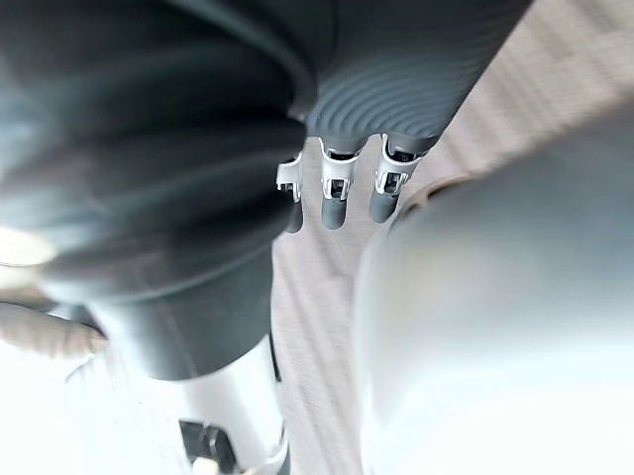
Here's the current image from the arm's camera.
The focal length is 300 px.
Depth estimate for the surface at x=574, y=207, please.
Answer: About 5.8 in
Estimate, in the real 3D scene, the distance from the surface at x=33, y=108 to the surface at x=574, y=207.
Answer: About 7.7 in
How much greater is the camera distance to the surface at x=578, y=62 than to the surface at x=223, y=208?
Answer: About 16.2 in
